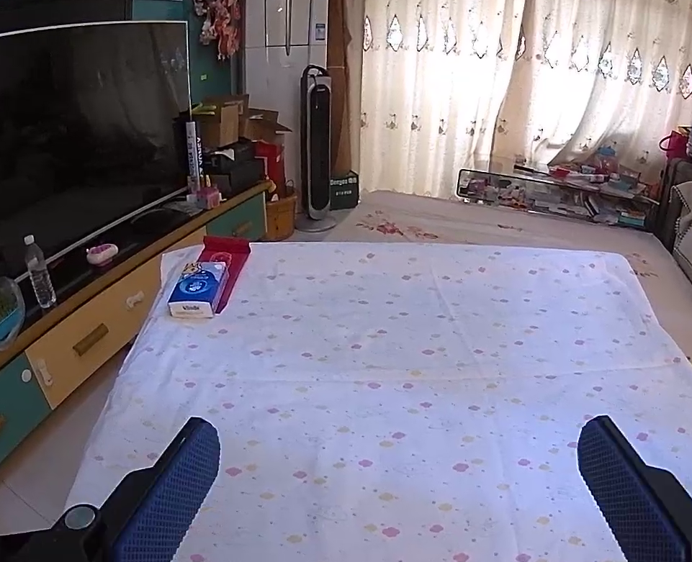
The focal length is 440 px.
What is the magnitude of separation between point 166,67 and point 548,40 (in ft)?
7.286

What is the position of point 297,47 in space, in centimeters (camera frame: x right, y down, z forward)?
(-32.1, -139.2, 238.1)

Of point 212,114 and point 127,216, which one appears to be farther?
point 212,114

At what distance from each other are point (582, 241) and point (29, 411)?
247.2 cm

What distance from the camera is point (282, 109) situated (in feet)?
8.121

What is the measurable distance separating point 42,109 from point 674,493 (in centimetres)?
174.6

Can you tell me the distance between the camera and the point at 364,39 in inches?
104.49

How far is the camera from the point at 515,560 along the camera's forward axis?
0.710ft

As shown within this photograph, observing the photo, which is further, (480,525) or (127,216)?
(127,216)

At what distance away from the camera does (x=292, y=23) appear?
230.1cm

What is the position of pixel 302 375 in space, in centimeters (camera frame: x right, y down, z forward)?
(-3.9, 8.2, 38.1)

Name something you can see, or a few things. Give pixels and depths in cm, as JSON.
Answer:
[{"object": "TV", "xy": [38, 146], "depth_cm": 123.2}, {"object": "cloth-covered table", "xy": [398, 369], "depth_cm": 38.9}, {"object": "red box", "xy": [233, 264], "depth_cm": 54.0}]

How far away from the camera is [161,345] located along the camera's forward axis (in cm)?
42.0

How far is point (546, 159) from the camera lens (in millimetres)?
2657

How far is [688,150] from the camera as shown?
1.926m

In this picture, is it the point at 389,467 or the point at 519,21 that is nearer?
the point at 389,467

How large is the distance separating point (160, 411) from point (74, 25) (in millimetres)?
1604

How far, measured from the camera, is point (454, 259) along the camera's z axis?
1.809ft
